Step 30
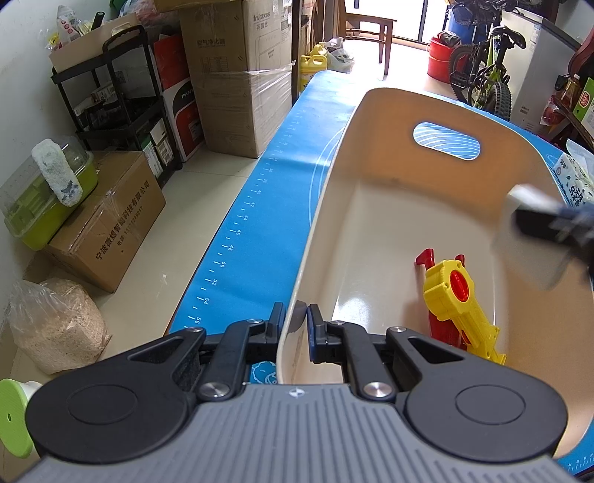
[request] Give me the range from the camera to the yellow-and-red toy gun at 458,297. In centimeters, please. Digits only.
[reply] 17.8
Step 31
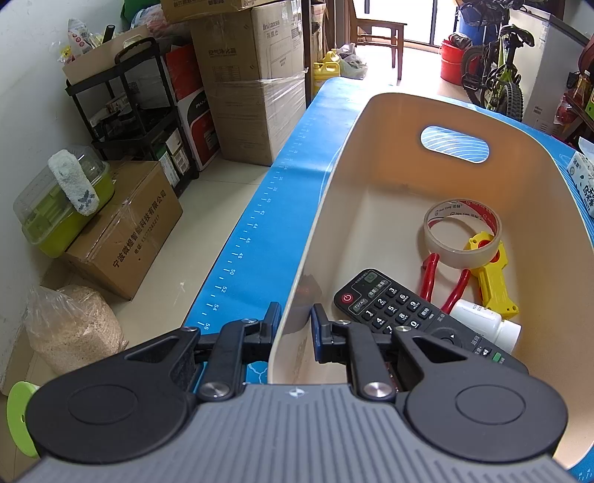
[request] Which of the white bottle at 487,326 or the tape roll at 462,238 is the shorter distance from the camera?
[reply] white bottle
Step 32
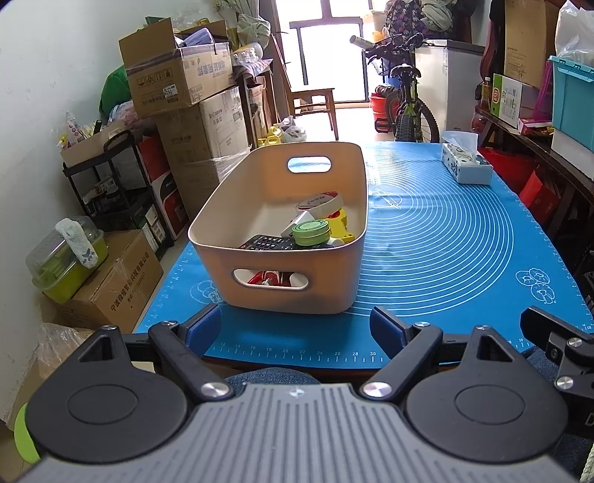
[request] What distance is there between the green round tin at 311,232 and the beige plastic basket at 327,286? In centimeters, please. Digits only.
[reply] 8.5
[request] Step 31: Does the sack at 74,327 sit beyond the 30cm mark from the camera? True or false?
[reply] true
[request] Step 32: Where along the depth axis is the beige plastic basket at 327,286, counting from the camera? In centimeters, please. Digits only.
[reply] 27.8
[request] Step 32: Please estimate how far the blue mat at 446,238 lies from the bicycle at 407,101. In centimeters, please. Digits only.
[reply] 90.1
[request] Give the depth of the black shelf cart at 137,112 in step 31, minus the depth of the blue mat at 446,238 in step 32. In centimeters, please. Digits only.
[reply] 25.9
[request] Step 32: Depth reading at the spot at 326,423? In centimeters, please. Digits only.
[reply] 4.8
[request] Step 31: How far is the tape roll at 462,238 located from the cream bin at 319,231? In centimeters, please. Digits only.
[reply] 20.4
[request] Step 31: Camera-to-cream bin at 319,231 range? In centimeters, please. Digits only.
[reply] 13.7
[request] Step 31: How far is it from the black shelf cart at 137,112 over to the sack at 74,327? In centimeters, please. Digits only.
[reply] 63.1
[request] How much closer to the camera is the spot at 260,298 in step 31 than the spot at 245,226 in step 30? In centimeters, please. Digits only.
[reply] 3.7
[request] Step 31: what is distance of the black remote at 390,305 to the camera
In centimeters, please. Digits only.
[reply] 19.5
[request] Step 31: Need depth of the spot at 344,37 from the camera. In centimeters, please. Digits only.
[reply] 146.7
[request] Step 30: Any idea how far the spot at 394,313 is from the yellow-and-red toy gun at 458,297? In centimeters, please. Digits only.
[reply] 6.0
